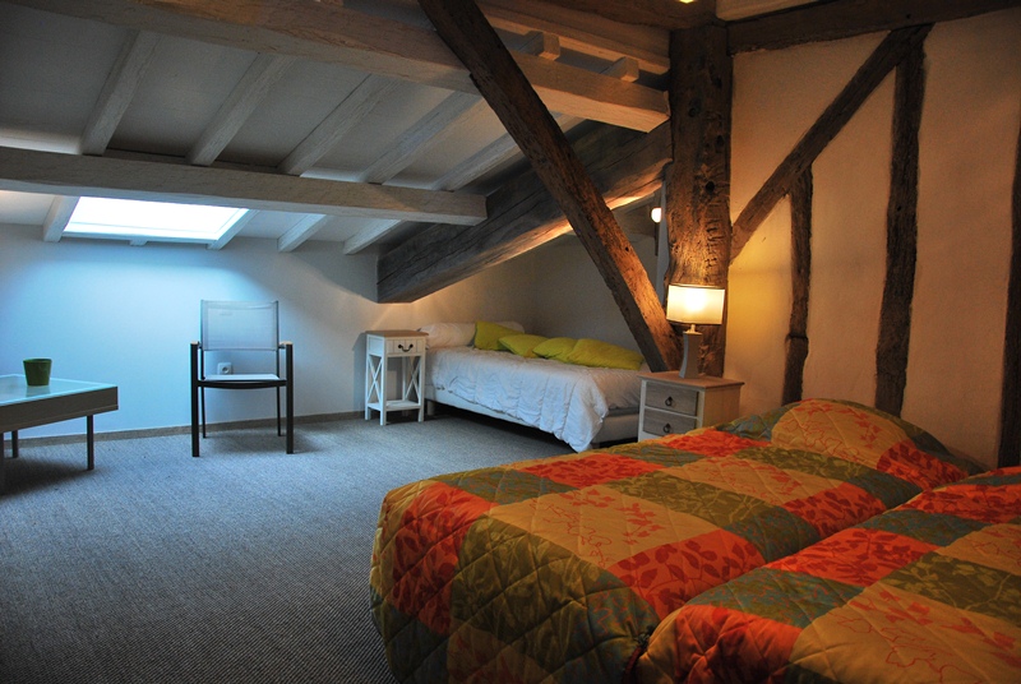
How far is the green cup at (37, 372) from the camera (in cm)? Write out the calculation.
Edge pixels: (22, 364), (52, 364)
Actual span ≈ 15.0 cm
Apparent span = 52 - 22 = 30 px
Focal length ≈ 770 px
Distance = focal length × actual span / apparent span = 770 × 15.0 / 30 = 385.0 cm
